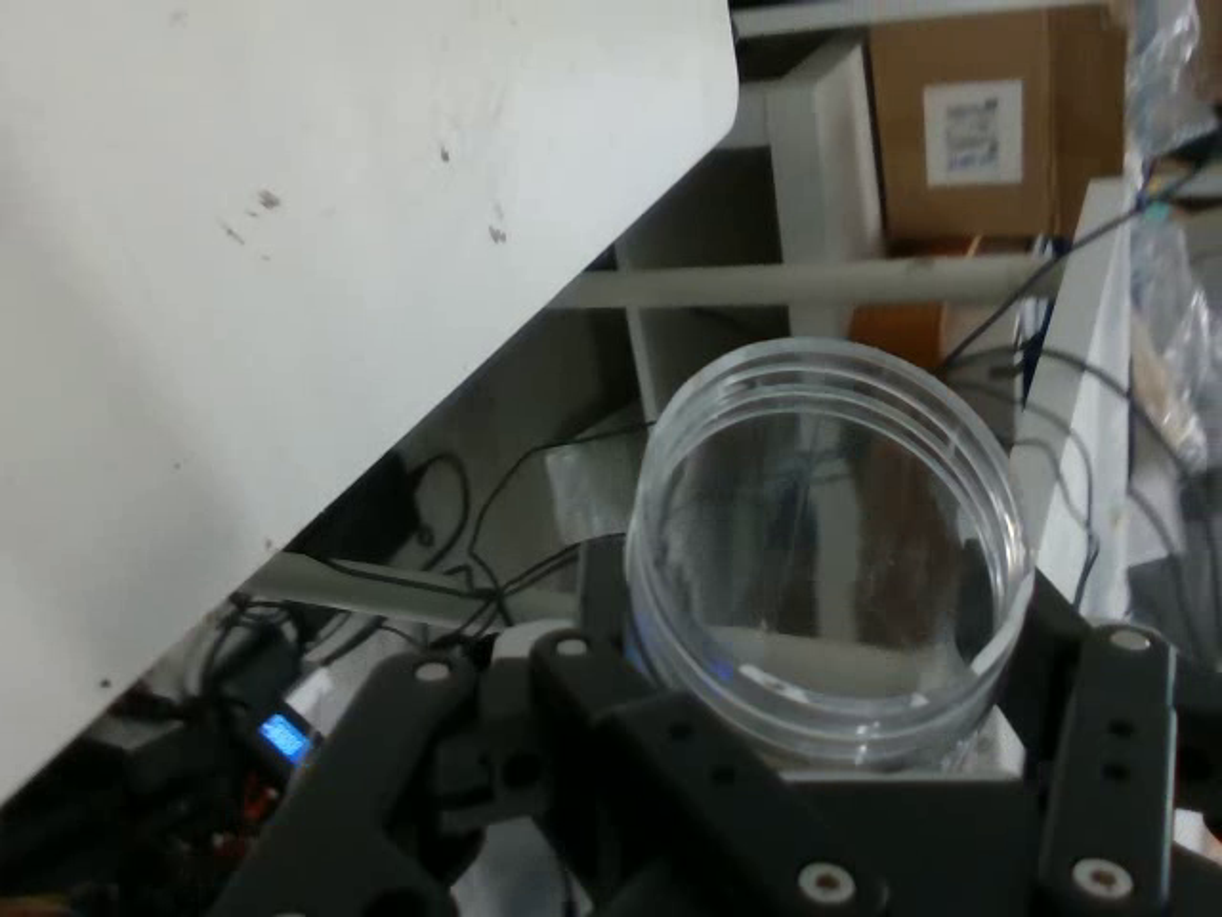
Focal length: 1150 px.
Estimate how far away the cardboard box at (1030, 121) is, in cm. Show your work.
Real size ≈ 23.5 cm
Opposite edges: (877, 127), (1121, 119)
Size in the image = √((1121 - 877)² + (127 - 119)²) = 244 px
Depth = focal length · real size / size in the image = 1150 · 23.5 / 244 = 110.8 cm
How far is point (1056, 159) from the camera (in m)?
1.148
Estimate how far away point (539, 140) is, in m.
0.521
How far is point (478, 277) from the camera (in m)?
0.489
